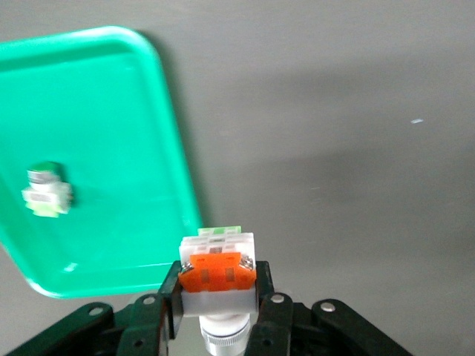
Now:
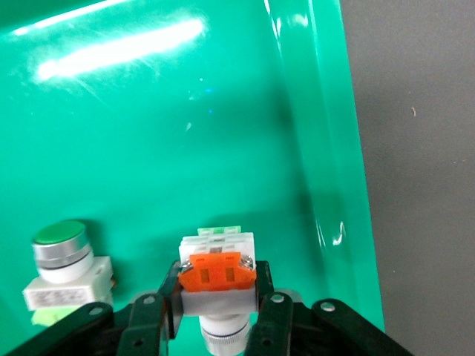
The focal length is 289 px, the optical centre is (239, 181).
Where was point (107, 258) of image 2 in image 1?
[69, 184]
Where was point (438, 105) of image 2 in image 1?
[238, 131]
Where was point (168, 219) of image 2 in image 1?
[99, 169]
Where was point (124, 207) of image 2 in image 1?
[77, 159]
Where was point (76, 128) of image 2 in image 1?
[54, 117]
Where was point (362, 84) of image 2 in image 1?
[197, 115]
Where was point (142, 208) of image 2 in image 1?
[86, 161]
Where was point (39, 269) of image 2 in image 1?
[30, 182]
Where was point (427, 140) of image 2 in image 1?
[235, 148]
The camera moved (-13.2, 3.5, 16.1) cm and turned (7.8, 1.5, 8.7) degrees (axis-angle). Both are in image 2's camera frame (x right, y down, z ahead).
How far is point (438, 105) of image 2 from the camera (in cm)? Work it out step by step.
Match in image 1: (238, 131)
Lens distortion: small
With the camera's turn undone = (238, 131) rotated by (-7.8, -1.5, -8.7) degrees = (226, 172)
Shift in x = 226 - 438 = -212 px
Pixels from centre = 226 - 239 = -13 px
Depth = (focal length * move right - pixels from centre * move ahead) / shift = (289 * (-13.2) - (-13) * 16.1) / (-212) = (-3814.8 - (-209.3)) / (-212) = -3605.5 / (-212) = 17.0 cm
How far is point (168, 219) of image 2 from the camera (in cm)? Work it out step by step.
Match in image 1: (99, 169)
Lens distortion: small
With the camera's turn undone = (99, 169) rotated by (-7.8, -1.5, -8.7) degrees = (91, 231)
Shift in x = 91 - 168 = -77 px
Pixels from centre = 91 - 239 = -148 px
Depth = (focal length * move right - pixels from centre * move ahead) / shift = (289 * (-13.2) - (-148) * 16.1) / (-77) = (-3814.8 - (-2382.8)) / (-77) = -1432 / (-77) = 18.6 cm
